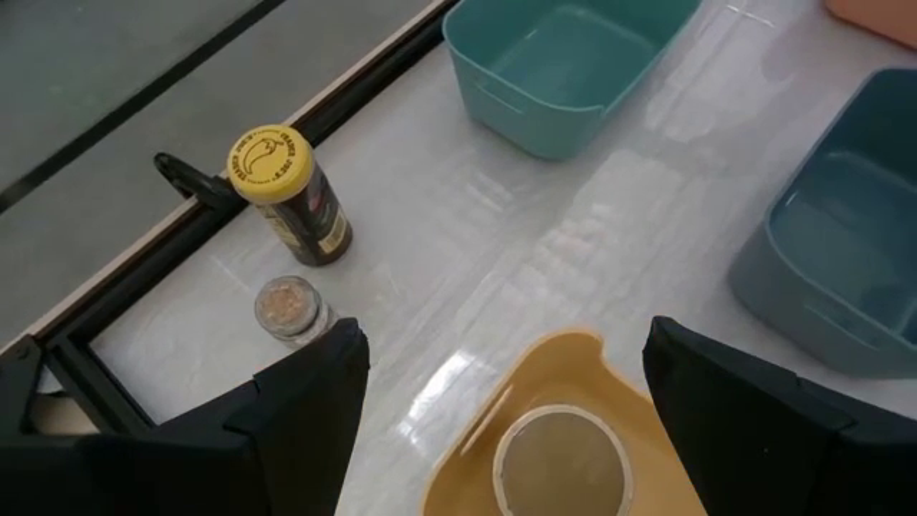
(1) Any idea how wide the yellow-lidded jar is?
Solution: 4.6 centimetres.
